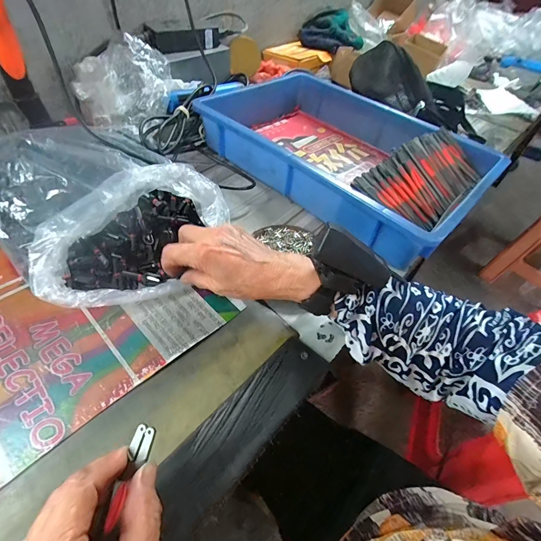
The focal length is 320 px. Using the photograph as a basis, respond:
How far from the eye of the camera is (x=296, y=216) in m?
0.480

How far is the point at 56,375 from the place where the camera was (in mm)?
286

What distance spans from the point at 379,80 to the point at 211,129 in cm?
43.0

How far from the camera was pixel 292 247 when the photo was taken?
1.301ft

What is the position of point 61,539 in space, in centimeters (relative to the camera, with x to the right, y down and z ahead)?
(-9.5, 12.3, 14.4)

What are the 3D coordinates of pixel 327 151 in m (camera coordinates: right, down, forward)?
(0.108, -0.225, 0.597)

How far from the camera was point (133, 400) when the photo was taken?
276 mm

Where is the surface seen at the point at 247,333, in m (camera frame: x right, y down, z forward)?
(-0.025, 0.066, 0.334)

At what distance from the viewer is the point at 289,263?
29.9 centimetres

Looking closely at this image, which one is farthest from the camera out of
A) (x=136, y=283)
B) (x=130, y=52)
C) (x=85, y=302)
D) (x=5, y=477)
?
(x=130, y=52)

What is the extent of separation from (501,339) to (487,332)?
11 mm

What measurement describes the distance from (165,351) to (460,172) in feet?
1.637

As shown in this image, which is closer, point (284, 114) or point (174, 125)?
point (174, 125)

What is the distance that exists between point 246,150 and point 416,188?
0.259 metres

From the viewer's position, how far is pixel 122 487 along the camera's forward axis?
193 millimetres

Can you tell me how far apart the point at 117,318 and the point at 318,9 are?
1.012 m

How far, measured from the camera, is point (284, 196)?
487mm

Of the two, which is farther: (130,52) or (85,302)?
(130,52)

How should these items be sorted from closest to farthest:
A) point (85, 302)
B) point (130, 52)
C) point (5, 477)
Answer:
point (5, 477), point (85, 302), point (130, 52)

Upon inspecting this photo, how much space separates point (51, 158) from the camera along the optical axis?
0.357 metres

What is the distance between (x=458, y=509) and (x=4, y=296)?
1.764 feet

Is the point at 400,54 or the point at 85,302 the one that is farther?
the point at 400,54

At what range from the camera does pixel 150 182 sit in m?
0.347
